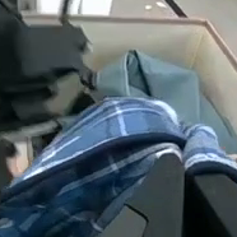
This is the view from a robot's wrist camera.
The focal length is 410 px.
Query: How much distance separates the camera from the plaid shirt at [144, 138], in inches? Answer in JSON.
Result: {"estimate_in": 4.9}
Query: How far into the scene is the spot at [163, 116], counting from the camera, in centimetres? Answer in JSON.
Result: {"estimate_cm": 13.1}
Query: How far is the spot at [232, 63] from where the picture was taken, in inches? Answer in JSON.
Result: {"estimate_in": 22.4}
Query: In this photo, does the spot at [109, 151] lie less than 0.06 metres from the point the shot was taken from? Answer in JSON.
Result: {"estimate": false}
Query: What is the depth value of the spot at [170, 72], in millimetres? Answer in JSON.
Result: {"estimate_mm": 599}
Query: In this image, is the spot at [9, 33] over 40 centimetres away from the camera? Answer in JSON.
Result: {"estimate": false}
